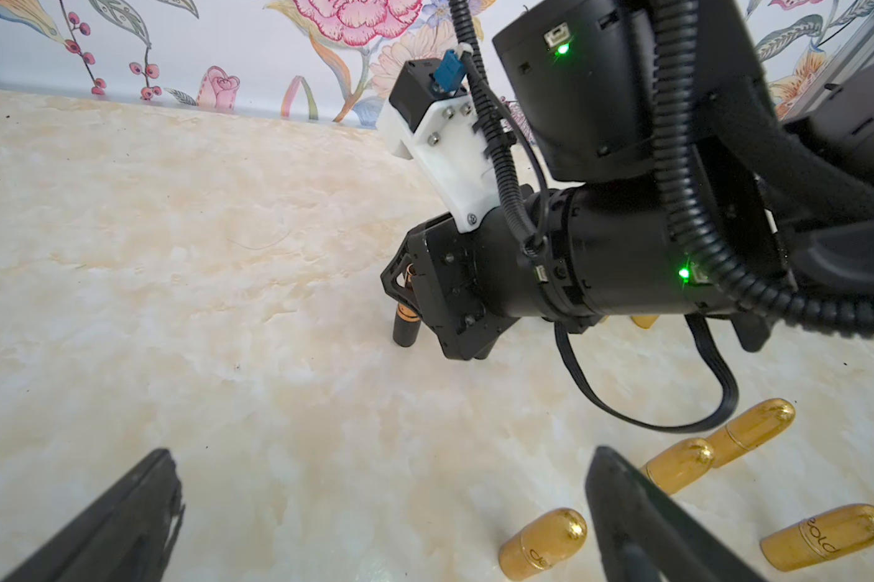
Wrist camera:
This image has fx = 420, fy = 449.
> Which way should you move, and how far in each direction, so you point directly at the tall glittery gold cylinder near (847, 529)? [millimeters]
Slide 262 mm right and 158 mm down.
> Guess how far the tall glittery gold cylinder near (847, 529) is from the lens. [millimeters]
Depth: 237 mm.
